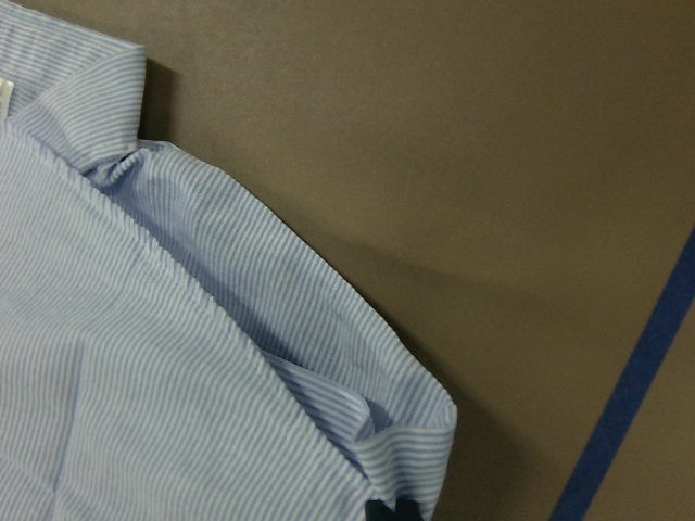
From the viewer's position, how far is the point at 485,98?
19.2cm

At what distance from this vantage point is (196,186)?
209mm

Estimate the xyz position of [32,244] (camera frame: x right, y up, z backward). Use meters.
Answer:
(-0.140, 0.006, -0.221)

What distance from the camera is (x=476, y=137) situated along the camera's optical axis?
7.59 inches

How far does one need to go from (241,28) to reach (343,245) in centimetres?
10.6

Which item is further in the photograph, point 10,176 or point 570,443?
point 10,176

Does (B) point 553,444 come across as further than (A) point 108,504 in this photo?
No

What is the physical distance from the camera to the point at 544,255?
0.186 metres

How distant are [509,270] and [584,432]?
6.4cm

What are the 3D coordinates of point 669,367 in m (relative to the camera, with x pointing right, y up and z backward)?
(0.112, -0.038, -0.175)

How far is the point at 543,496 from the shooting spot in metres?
0.184

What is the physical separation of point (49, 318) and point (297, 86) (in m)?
0.144

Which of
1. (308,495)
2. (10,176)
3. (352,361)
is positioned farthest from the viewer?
(10,176)

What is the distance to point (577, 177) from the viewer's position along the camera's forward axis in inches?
7.22

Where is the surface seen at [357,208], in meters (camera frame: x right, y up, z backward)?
(0.004, 0.020, -0.204)

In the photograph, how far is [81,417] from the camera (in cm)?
20.6

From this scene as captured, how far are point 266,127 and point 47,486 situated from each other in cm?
18.0

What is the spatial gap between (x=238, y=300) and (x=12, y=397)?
10.9 cm

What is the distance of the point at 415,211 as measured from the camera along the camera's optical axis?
198 mm

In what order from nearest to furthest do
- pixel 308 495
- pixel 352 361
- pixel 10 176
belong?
pixel 308 495
pixel 352 361
pixel 10 176

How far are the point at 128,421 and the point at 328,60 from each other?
0.166 m

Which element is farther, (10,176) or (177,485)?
(10,176)

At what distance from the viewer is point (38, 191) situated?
22.1 centimetres
